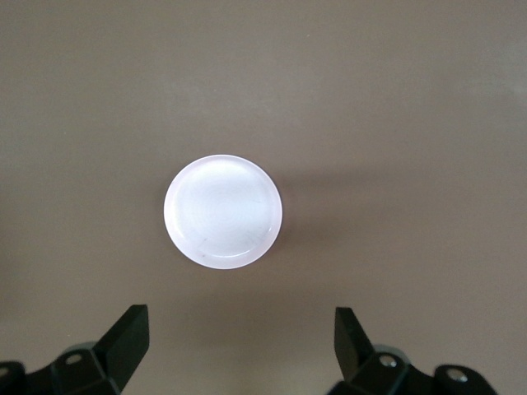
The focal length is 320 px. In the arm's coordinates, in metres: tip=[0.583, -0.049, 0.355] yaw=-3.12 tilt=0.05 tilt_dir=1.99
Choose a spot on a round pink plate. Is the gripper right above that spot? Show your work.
Round pink plate: at (224, 211)
Where the gripper would land: (252, 199)
Gap right in the image ≈ -0.045 m
Gap up in the image ≈ -0.019 m
Image right, in the arm's axes = (cos(yaw), sin(yaw)) = (cos(-3.12), sin(-3.12)) = (-1.000, -0.022)
Image up, in the arm's axes = (-sin(yaw), cos(yaw)) = (0.022, -1.000)
Move = gap right × image right + gap up × image up = -0.045 × (-1.000, -0.022) + (-0.019) × (0.022, -1.000) = (0.045, 0.020) m
Goal = tip + move = (0.583, -0.049) + (0.045, 0.020) = (0.628, -0.029) m
Length of the move = √(0.045² + 0.020²) = 0.049 m
Lined up (within 0.02 m)? 0.049 ≥ 0.02, so no
